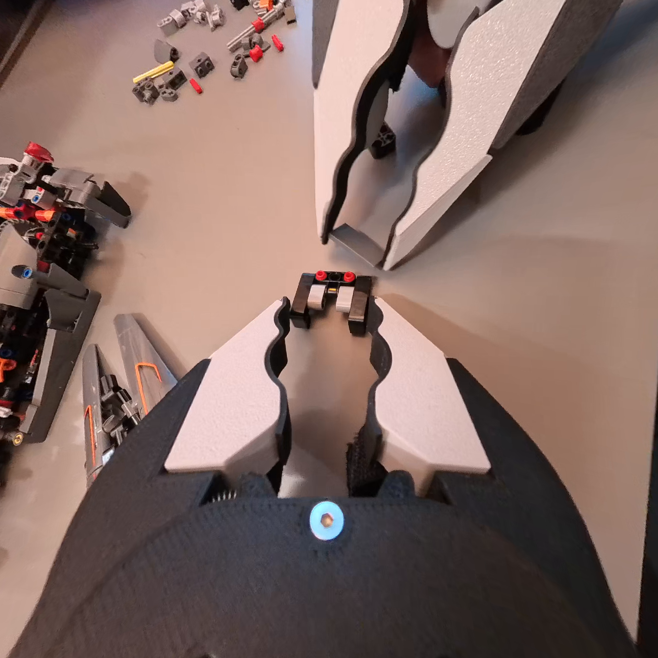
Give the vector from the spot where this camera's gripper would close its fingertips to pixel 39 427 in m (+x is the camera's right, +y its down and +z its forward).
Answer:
(-0.181, 0.077, 0.021)

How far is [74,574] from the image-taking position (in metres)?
0.05

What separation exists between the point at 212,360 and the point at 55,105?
1.202 feet

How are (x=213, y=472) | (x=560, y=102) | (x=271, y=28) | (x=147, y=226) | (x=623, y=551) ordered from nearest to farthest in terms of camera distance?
1. (x=213, y=472)
2. (x=623, y=551)
3. (x=560, y=102)
4. (x=147, y=226)
5. (x=271, y=28)

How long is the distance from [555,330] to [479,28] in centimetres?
12.2

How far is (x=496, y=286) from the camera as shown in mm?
142

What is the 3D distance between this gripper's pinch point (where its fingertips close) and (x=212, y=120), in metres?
0.18

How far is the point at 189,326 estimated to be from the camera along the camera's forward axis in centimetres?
17.5

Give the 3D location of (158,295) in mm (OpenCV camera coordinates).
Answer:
(-115, -22, 186)

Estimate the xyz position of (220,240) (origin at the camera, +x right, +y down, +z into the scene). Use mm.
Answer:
(-74, -60, 187)

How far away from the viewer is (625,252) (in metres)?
0.13

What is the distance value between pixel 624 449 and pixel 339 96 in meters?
0.19

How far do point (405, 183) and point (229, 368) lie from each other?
0.493 ft

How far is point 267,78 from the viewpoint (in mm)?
215

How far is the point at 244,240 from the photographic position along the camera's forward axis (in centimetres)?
18.2

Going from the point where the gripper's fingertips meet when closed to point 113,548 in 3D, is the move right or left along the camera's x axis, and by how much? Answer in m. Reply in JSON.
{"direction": "left", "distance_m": 0.038}

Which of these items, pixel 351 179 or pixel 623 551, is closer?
pixel 623 551

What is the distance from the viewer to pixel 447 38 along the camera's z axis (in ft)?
0.38

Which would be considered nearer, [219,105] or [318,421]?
[318,421]

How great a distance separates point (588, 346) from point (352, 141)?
141 mm

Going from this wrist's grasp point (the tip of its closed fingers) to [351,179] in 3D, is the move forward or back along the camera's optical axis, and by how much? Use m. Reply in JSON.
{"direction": "forward", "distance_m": 0.025}

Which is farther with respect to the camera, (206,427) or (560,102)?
(560,102)

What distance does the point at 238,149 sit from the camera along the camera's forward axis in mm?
203

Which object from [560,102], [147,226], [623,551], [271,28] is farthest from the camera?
[271,28]

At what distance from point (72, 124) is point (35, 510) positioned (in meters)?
0.32

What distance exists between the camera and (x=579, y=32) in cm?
8.2

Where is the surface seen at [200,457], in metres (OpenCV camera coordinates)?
(-0.029, 0.029, 0.064)
